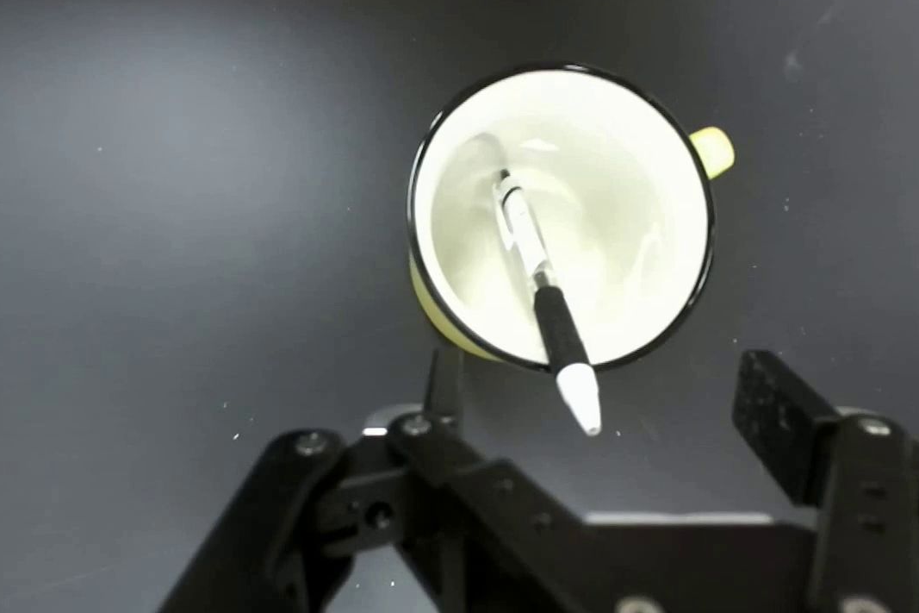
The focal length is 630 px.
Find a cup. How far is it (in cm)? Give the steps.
Location: (613, 170)
Edges: (409, 184), (711, 250)
Apparent span = sqrt((711 - 409)^2 + (250 - 184)^2) = 309 px
True span ≈ 9.5 cm
Depth = focal length * true span / apparent span = 630 * 9.5 / 309 = 19.4 cm
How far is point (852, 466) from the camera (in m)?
0.10
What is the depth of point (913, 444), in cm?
12.6
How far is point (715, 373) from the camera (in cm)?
28.7
